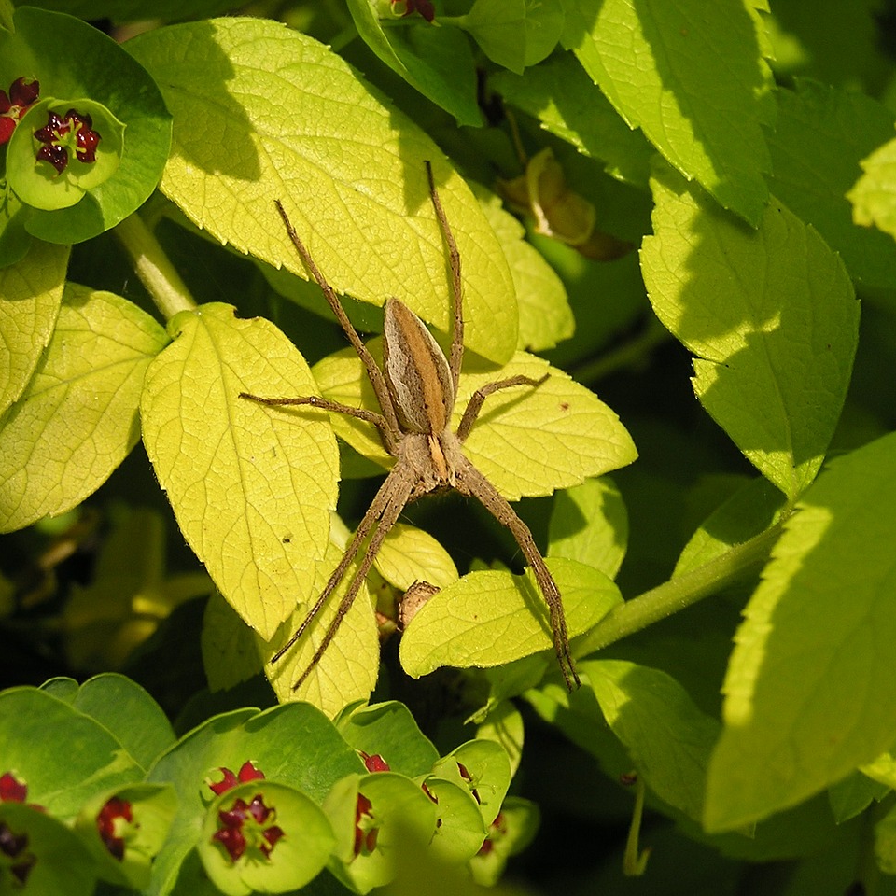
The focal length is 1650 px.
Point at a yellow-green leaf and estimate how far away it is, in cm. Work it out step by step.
Pixel: (320, 172)
Opposite edges: (141, 36), (513, 323)
Apparent span = √((513 - 141)² + (323 - 36)²) = 470 px
Actual span ≈ 3.9 cm
Depth = focal length · actual span / apparent span = 1650 · 3.9 / 470 = 13.7 cm
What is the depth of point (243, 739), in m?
0.120
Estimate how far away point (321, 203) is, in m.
0.134
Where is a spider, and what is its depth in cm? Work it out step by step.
Pixel: (419, 438)
Opposite edges: (427, 165), (570, 688)
Apparent span = √((570 - 427)² + (688 - 165)²) = 542 px
Actual span ≈ 4.9 cm
Depth = focal length · actual span / apparent span = 1650 · 4.9 / 542 = 14.9 cm
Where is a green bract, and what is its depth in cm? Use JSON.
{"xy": [73, 147], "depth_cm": 12.5}
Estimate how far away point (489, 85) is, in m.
0.147
